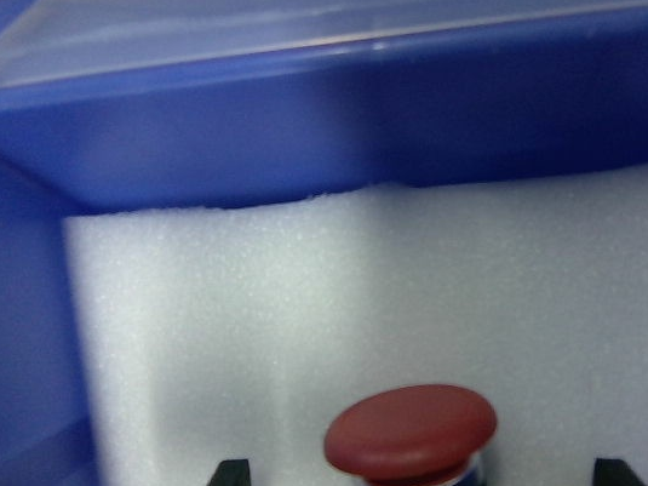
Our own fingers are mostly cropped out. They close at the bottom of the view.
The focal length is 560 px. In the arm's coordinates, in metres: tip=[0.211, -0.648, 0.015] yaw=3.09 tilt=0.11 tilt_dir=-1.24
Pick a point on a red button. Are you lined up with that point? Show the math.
Red button: at (412, 427)
Spot straight below the gripper: (427, 470)
Offset right in the picture ≈ -0.003 m
Offset up in the picture ≈ 0.026 m
Picture right, in the arm's axes = (cos(yaw), sin(yaw)) = (cos(3.09), sin(3.09)) = (-0.999, 0.052)
Picture up, in the arm's axes = (-sin(yaw), cos(yaw)) = (-0.052, -0.999)
Move = offset right × picture right + offset up × picture up = -0.003 × (-0.999, 0.052) + 0.026 × (-0.052, -0.999) = (0.002, -0.026) m
Target = tip + move = (0.211, -0.648) + (0.002, -0.026) = (0.213, -0.674) m
Distance to move = √(0.002² + (-0.026)²) = 0.026 m
Lined up (within 0.02 m)? 0.026 ≥ 0.02, so no
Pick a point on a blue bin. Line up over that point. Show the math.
Blue bin: at (355, 108)
Spot straight below the gripper: (427, 470)
Offset right in the picture ≈ -0.014 m
Offset up in the picture ≈ 0.091 m
Picture right, in the arm's axes = (cos(yaw), sin(yaw)) = (cos(3.09), sin(3.09)) = (-0.999, 0.052)
Picture up, in the arm's axes = (-sin(yaw), cos(yaw)) = (-0.052, -0.999)
Move = offset right × picture right + offset up × picture up = -0.014 × (-0.999, 0.052) + 0.091 × (-0.052, -0.999) = (0.009, -0.092) m
Target = tip + move = (0.211, -0.648) + (0.009, -0.092) = (0.220, -0.740) m
Distance to move = √(0.009² + (-0.092)²) = 0.092 m
Lined up before the move (within 0.02 m)? 0.092 ≥ 0.02, so no
